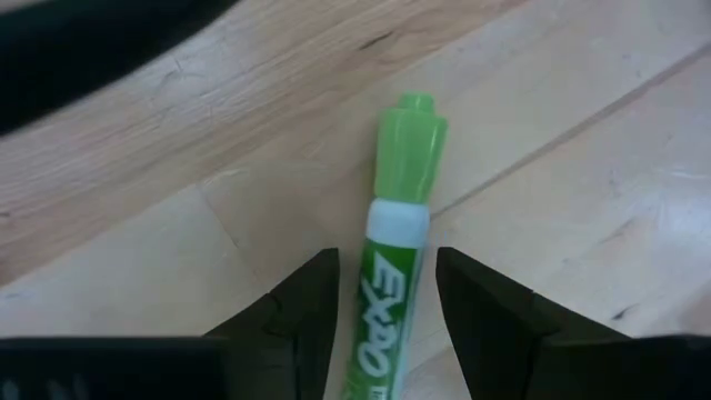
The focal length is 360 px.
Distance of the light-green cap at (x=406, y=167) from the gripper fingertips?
0.034 meters
